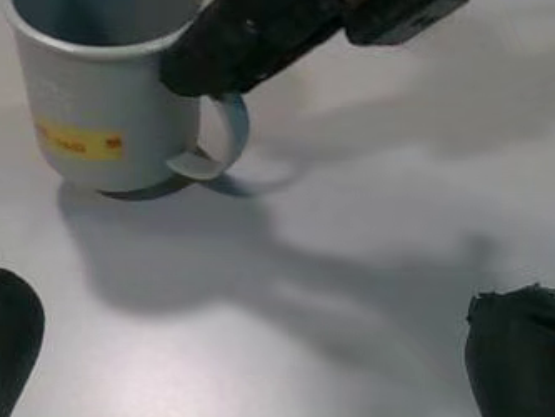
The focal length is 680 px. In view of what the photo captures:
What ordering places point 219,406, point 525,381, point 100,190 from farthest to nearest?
point 100,190
point 219,406
point 525,381

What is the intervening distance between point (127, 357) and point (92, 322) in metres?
0.022

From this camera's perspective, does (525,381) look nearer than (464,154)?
Yes

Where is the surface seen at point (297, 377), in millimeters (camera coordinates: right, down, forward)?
(7, 63, 252)

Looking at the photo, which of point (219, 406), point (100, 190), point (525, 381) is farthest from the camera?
point (100, 190)

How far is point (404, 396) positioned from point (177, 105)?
0.141 meters

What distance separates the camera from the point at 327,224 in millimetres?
302

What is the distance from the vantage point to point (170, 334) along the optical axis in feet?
0.864

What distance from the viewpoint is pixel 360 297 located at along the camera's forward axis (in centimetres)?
27.7

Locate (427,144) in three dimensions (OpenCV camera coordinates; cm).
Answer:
(7.0, -3.0, 33.6)

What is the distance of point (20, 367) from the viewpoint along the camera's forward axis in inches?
3.60

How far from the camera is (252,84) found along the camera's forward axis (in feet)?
0.835

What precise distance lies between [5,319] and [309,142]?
0.258 metres

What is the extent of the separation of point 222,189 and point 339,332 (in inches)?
3.50

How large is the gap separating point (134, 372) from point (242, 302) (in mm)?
52

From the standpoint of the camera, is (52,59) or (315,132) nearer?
(52,59)

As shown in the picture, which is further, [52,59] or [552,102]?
[552,102]

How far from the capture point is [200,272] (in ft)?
0.926

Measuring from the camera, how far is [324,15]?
0.732 feet

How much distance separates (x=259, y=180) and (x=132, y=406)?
0.122 m

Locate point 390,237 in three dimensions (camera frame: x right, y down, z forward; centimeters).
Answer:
(4.8, 1.3, 29.9)

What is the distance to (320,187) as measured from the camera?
1.038 ft

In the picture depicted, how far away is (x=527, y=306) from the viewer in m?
0.090
